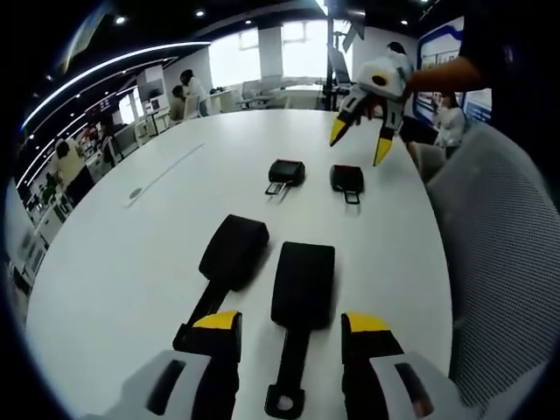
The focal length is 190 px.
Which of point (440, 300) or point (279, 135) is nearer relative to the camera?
point (440, 300)

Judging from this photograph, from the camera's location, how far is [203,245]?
215 millimetres

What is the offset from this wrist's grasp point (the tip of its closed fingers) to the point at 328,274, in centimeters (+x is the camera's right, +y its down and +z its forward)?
(2.9, -1.8, 3.2)

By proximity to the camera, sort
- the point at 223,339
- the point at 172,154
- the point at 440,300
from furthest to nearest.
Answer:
1. the point at 172,154
2. the point at 440,300
3. the point at 223,339

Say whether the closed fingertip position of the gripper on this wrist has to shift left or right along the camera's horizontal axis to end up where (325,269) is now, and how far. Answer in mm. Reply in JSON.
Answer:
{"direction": "right", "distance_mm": 28}

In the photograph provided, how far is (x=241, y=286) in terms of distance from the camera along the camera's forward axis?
6.95 inches

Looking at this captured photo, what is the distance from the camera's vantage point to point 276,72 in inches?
122.53

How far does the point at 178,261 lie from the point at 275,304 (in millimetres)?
142

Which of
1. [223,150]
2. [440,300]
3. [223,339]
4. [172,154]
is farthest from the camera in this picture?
[172,154]

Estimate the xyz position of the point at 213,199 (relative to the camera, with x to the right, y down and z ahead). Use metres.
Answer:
(-0.119, -0.040, 0.276)

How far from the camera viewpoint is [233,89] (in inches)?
138.80

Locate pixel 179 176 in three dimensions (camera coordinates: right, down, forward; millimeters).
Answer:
(-241, -108, 349)

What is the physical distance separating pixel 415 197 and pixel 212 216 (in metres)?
0.32

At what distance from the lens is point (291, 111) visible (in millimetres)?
661

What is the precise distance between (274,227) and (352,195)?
0.13 meters

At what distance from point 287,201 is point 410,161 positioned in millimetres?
315

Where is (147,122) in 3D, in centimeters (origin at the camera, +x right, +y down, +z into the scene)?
(-246.8, -178.2, 215.1)

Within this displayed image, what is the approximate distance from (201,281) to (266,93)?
14.692 ft

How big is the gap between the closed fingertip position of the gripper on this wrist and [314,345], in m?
0.05

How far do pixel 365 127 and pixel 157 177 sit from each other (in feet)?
2.04

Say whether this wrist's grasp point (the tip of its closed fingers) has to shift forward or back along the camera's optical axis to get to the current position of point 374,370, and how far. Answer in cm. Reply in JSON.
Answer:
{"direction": "back", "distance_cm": 6.7}

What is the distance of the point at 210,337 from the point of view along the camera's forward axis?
7.5cm

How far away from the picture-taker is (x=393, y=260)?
184 millimetres

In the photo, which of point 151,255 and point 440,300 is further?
point 151,255

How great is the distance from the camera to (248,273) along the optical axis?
0.18 metres

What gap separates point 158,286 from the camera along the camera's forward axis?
0.574 feet

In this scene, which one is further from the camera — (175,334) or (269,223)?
(269,223)
